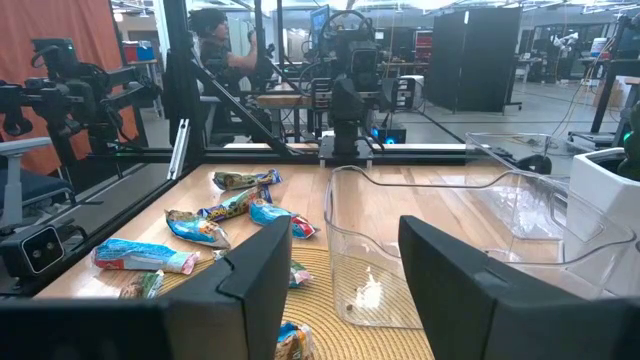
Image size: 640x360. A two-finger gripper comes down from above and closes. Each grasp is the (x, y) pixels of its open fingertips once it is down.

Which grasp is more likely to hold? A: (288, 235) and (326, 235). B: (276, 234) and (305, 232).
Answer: A

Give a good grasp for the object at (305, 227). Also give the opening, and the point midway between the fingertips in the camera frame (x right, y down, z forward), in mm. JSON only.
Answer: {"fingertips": [[286, 229], [328, 231]], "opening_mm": 60, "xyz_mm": [-16, 74, 462]}

